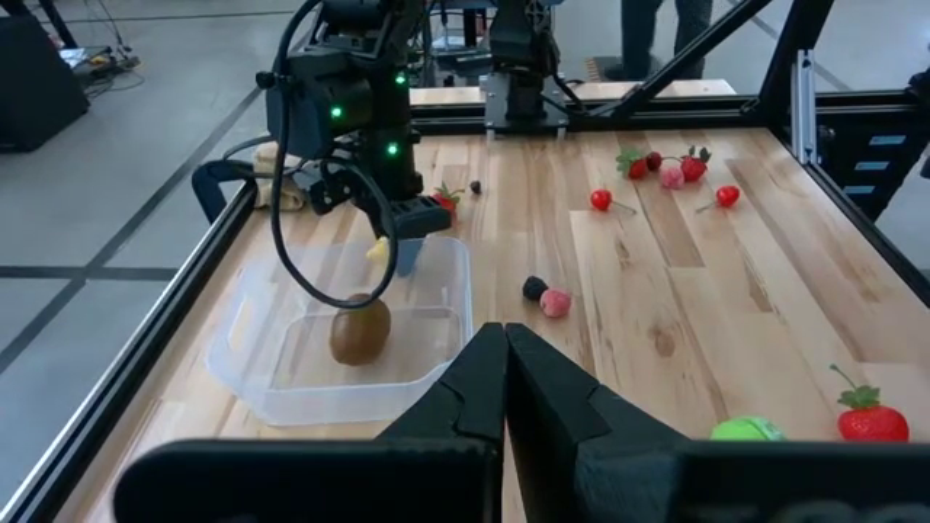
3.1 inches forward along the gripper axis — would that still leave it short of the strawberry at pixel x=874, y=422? yep
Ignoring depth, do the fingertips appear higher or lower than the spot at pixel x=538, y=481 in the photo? higher
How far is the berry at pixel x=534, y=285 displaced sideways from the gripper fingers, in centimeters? 5.3 to the right
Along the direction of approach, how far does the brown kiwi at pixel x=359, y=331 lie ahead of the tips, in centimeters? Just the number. 26.6
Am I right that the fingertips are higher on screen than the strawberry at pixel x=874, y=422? yep
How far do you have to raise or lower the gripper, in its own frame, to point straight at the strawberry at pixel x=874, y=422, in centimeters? 16.1 down
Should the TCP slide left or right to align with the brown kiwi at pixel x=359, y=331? left
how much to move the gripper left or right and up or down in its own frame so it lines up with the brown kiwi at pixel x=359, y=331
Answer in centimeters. 10.5 to the left; 13.7 down
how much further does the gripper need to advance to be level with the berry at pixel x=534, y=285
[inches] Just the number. 13.1
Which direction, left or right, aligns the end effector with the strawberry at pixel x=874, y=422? right
